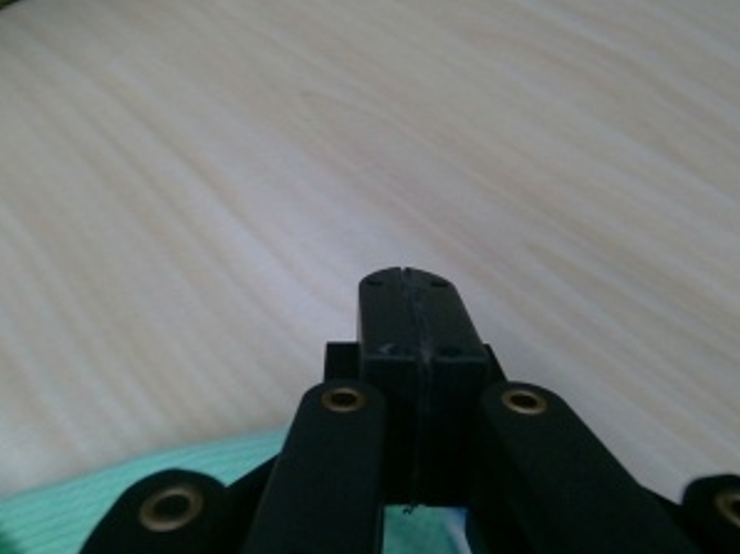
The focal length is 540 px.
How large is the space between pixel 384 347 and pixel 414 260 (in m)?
0.090

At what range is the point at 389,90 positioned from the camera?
0.200m

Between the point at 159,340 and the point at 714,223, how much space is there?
173mm

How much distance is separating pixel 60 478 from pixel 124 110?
5.12 inches

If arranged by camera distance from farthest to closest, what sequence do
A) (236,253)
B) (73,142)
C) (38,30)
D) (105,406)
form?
(38,30) → (73,142) → (236,253) → (105,406)

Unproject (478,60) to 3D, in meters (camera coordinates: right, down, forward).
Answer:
(0.042, -0.083, 0.207)

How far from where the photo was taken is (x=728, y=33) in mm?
214

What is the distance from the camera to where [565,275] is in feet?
0.536

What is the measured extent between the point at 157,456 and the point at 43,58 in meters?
0.172

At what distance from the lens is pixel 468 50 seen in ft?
0.689

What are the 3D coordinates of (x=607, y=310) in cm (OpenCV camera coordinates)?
(6.9, 1.0, 15.8)

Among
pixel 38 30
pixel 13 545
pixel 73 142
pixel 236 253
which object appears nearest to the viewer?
pixel 13 545

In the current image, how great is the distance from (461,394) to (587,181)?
12.9cm

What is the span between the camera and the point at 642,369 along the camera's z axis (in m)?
0.150

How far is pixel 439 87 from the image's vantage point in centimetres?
20.0

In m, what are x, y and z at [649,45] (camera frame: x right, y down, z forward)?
(0.109, -0.090, 0.211)

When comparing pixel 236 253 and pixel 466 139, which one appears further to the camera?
pixel 466 139

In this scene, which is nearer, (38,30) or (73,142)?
(73,142)

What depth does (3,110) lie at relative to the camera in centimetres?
19.6

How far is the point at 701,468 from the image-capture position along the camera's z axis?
138 millimetres

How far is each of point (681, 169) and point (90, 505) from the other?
19.8cm

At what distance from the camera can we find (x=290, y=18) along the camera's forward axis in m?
0.220

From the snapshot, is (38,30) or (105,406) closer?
(105,406)
